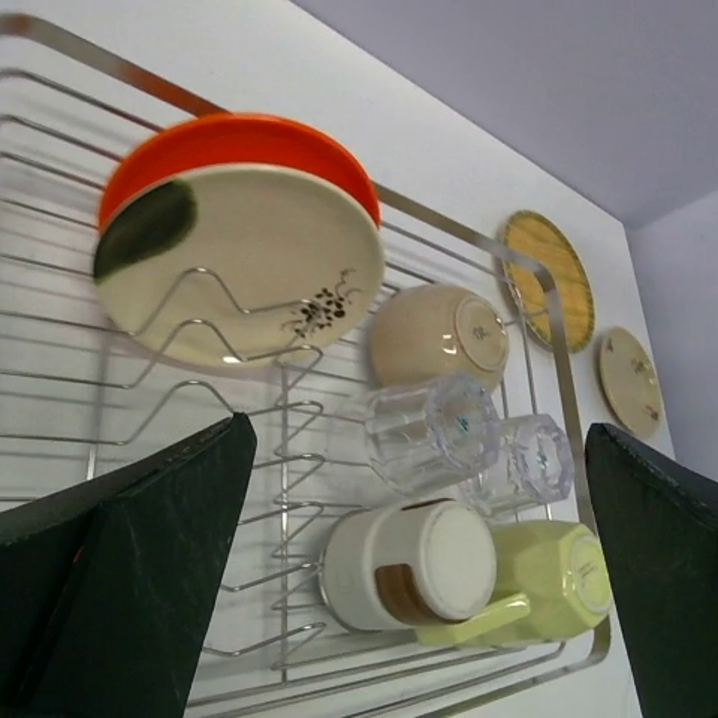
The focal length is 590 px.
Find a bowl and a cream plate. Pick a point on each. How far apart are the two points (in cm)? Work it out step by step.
Bowl: at (437, 329), depth ≈ 42.1 cm
Cream plate: at (284, 238), depth ≈ 31.5 cm
Gap in the image plane ≈ 9.2 cm
Depth gap = 42.1 − 31.5 = 10.6 cm
Total distance = √(gap in the image plane² + depth gap²) = √(9.2² + 10.6²) = 14.0 cm
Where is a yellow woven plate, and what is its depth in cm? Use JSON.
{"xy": [530, 232], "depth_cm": 70.2}
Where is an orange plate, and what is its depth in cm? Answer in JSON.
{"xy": [228, 138], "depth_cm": 27.5}
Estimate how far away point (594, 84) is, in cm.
67.4
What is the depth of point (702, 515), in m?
0.086
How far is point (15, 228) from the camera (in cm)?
31.7
